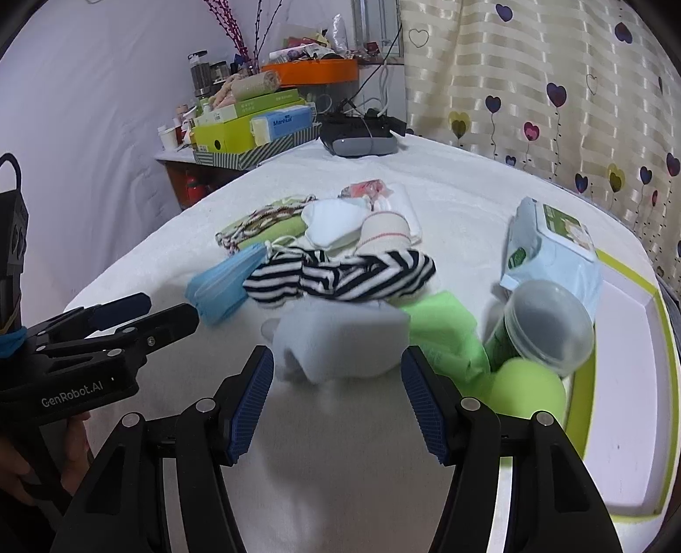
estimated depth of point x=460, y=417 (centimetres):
7.0
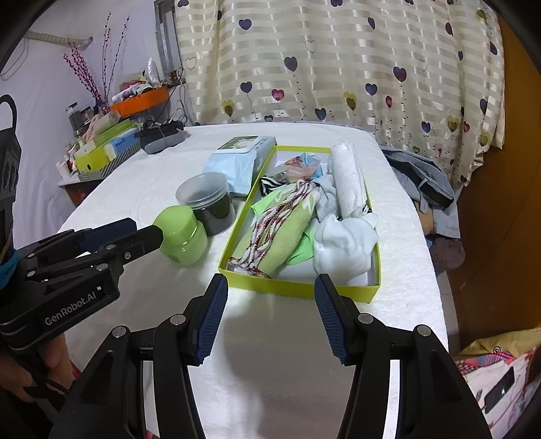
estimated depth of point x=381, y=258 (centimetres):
21.3
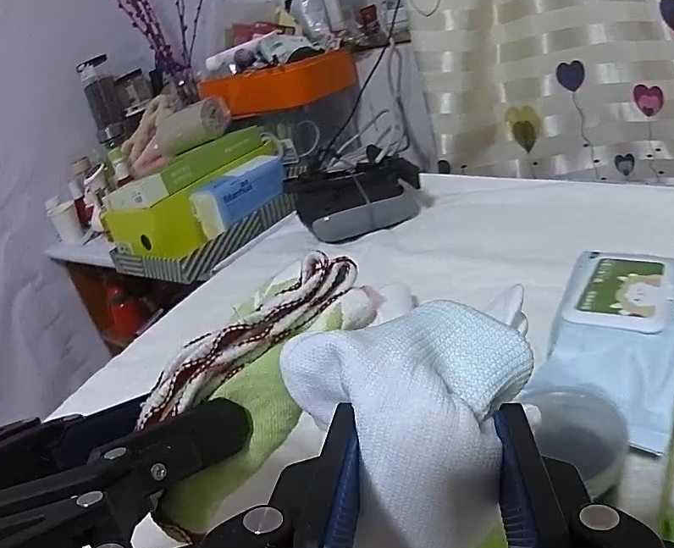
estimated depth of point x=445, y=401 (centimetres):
10.0
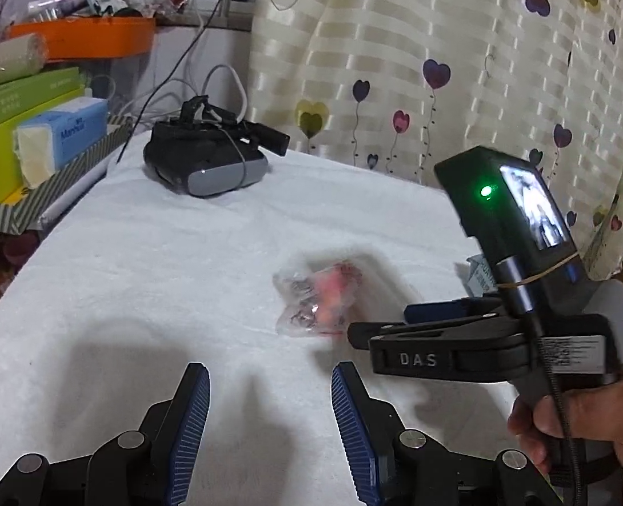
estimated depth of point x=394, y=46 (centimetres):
59.7
